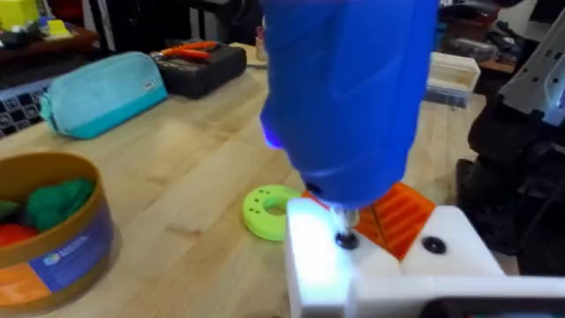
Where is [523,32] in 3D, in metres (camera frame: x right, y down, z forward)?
(1.005, -0.537, 1.328)

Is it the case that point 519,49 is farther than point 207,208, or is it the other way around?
point 519,49

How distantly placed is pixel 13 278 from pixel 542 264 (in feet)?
5.344

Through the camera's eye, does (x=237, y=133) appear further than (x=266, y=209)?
Yes

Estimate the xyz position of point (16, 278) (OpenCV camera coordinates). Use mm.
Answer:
(-213, 94, 259)

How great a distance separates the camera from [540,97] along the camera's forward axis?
32.6 centimetres

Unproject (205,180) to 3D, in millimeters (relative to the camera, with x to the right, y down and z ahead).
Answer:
(-107, 26, 460)

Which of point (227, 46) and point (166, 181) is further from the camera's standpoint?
point (227, 46)

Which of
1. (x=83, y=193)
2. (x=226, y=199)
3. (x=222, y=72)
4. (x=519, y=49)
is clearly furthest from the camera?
(x=519, y=49)

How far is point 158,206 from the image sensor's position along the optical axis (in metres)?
0.413

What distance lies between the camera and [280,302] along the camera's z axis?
0.318m

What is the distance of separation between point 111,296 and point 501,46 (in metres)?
1.603

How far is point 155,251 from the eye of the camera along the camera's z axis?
1.170 feet

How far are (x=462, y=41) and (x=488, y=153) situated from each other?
1207 mm

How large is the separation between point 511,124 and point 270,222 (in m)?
0.289

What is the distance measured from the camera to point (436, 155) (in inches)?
21.93

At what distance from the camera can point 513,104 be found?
1.135 feet

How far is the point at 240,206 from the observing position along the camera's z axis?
0.423 meters

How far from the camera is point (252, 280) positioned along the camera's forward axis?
0.335m

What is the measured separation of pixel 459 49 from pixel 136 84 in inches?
52.01

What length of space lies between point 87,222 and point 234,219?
16.5 centimetres

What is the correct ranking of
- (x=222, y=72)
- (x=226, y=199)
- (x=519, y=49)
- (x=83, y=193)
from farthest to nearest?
(x=519, y=49) > (x=222, y=72) > (x=226, y=199) > (x=83, y=193)

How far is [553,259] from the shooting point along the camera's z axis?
1287 millimetres
